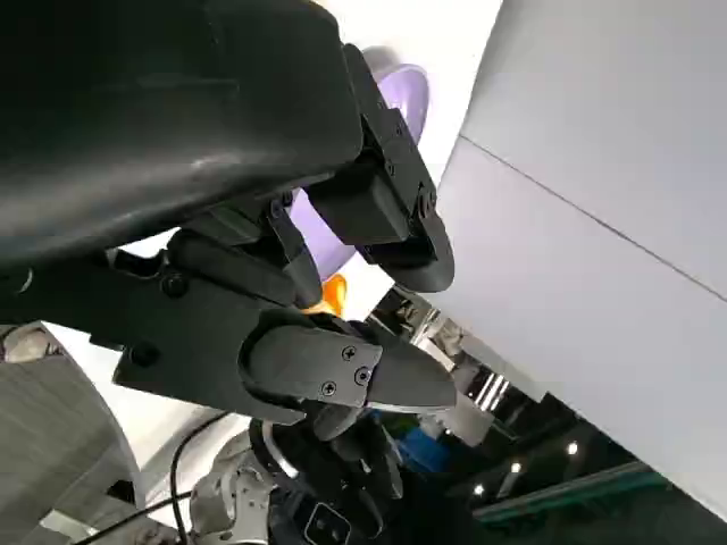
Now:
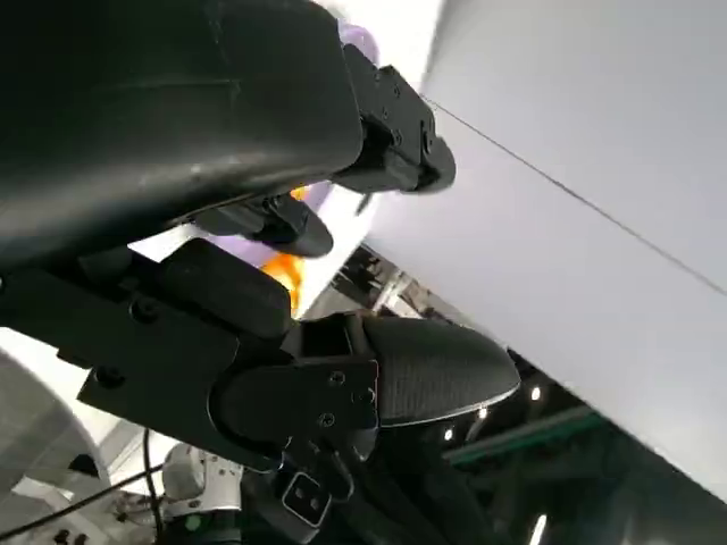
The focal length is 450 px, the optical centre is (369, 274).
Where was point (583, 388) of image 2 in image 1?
[630, 438]
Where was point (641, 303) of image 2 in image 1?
[692, 346]
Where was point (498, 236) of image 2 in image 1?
[538, 274]
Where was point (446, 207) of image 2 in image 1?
[485, 244]
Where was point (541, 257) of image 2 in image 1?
[583, 296]
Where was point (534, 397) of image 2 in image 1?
[571, 451]
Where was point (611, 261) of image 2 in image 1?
[659, 301]
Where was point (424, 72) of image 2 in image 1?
[465, 112]
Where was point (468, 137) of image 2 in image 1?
[508, 175]
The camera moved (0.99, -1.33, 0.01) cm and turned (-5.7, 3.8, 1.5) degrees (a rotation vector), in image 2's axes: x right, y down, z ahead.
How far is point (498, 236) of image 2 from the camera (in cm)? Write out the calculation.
Same point in image 1: (538, 274)
Lens distortion: small
Corrected for the turn = (538, 274) rotated by (5.7, -3.8, -1.5) degrees = (505, 226)
Parallax in y = 226 − 236 = -10 px
Pixels from centre = 226 − 274 = -48 px
Depth = (focal length × move down − pixels from centre × move ahead) ÷ parallax = (450 × (-1.33) − (-48) × 0.01) ÷ (-10) = (-598.5 − (-0.48)) ÷ (-10) = -598.02 ÷ (-10) = 59.8 cm
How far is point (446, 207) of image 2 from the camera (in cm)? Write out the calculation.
Same point in image 1: (485, 244)
Lens distortion: small
Corrected for the turn = (485, 244) rotated by (5.7, -3.8, -1.5) degrees = (453, 197)
Parallax in y = 197 − 207 = -10 px
Pixels from centre = 197 − 274 = -77 px
Depth = (focal length × move down − pixels from centre × move ahead) ÷ parallax = (450 × (-1.33) − (-77) × 0.01) ÷ (-10) = (-598.5 − (-0.77)) ÷ (-10) = -597.73 ÷ (-10) = 59.8 cm
